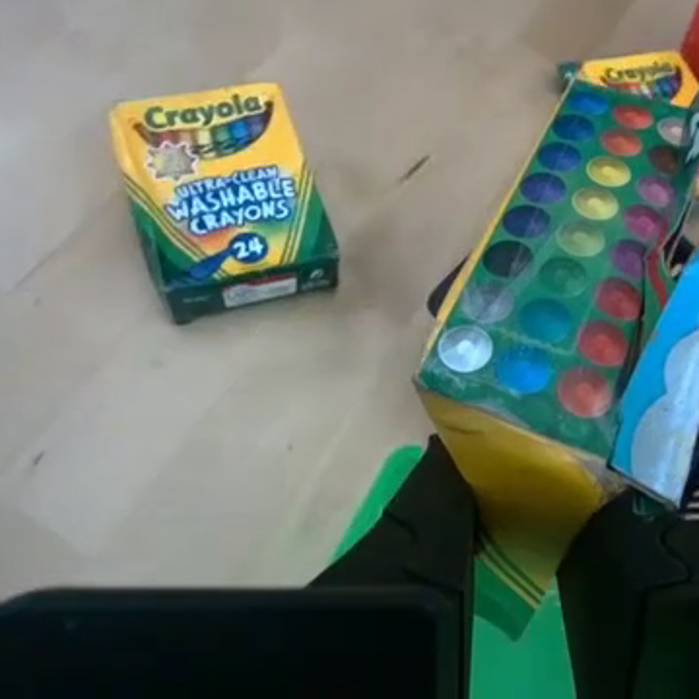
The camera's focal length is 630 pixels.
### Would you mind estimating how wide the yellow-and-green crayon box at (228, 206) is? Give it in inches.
I'd say 3.1 in.

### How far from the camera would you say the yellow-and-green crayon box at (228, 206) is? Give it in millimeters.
The yellow-and-green crayon box at (228, 206) sits about 269 mm away.

